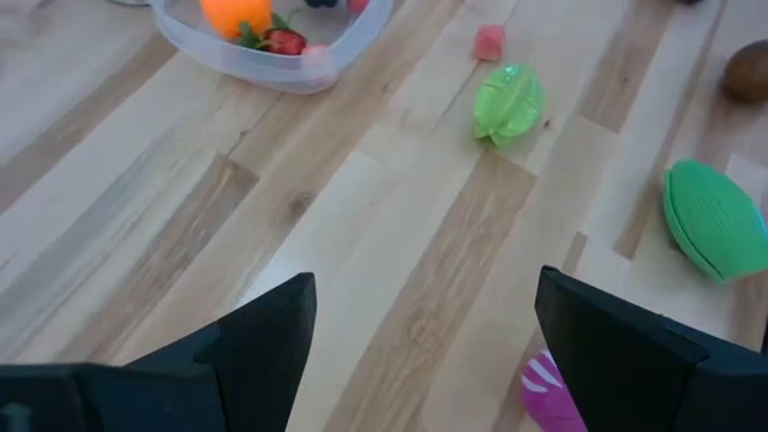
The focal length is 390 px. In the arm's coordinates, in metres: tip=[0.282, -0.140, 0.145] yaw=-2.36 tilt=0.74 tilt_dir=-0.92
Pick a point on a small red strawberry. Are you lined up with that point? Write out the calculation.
Small red strawberry: pixel (283, 41)
Where the gripper would land if it went straight down: (376, 337)
Error right in the picture ≈ -0.076 m
Error up in the picture ≈ 0.212 m
Picture right, in the arm's axes = (cos(yaw), sin(yaw)) = (cos(-2.36), sin(-2.36)) = (-0.710, -0.704)
Picture up, in the arm's axes = (-sin(yaw), cos(yaw)) = (0.704, -0.710)
Move = error right × picture right + error up × picture up = -0.076 × (-0.710, -0.704) + 0.212 × (0.704, -0.710) = (0.203, -0.097) m
New position = tip + move = (0.282, -0.140) + (0.203, -0.097) = (0.485, -0.237) m
Distance to move = √(0.203² + (-0.097)²) = 0.225 m
Lined up (within 0.02 m)? 0.225 ≥ 0.02, so no
